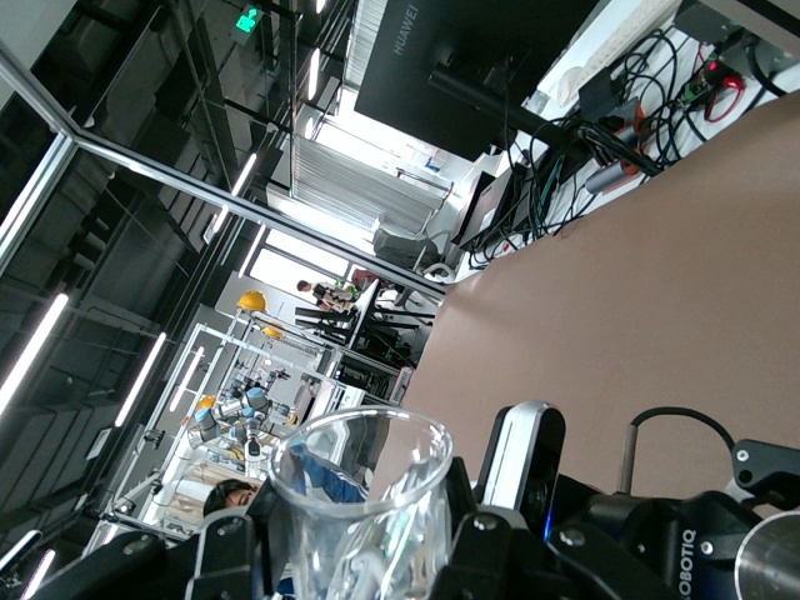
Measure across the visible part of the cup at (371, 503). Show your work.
Actual span ≈ 4.5 cm
Opposite edges: (285, 503), (446, 503)
Span in pixels = 446 − 285 = 161 px
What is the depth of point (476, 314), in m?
1.11
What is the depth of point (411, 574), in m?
0.13
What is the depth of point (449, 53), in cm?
90.1
